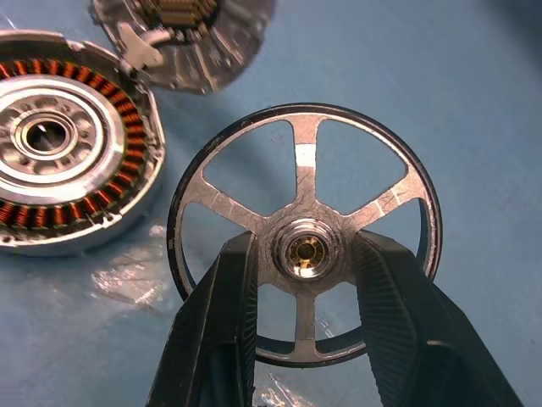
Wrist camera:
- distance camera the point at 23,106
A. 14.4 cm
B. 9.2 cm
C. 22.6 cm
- A
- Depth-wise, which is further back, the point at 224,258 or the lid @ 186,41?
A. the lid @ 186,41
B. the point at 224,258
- A
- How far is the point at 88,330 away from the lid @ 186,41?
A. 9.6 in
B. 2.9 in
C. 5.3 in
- C
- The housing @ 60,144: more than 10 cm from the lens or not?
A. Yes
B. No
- A
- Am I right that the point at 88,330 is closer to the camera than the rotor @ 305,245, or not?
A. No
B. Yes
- A
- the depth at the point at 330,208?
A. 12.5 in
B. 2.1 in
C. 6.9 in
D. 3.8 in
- D
